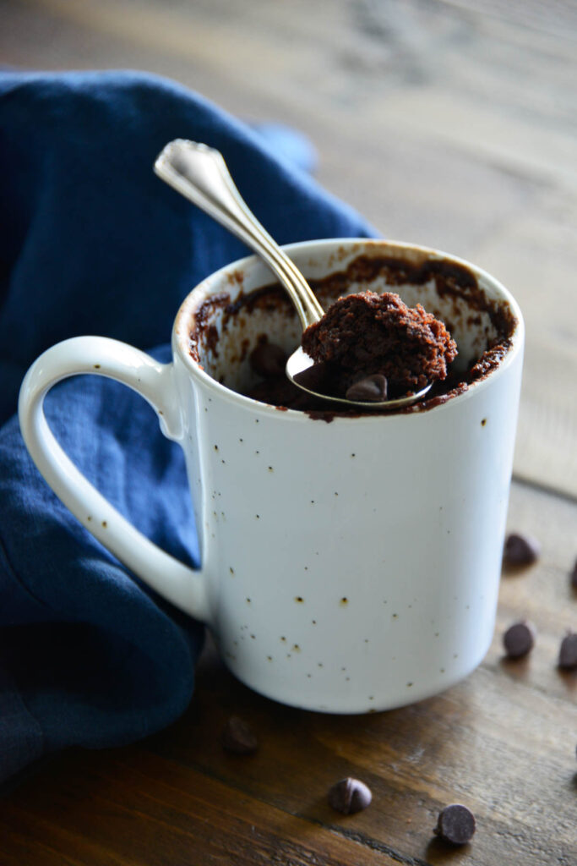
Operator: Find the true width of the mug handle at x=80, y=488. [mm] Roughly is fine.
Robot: About 35 millimetres, judging by the image.
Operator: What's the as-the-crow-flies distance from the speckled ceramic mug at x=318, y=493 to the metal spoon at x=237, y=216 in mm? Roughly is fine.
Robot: They're about 92 millimetres apart.
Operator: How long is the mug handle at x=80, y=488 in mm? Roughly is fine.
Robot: Somewhere around 76 millimetres.
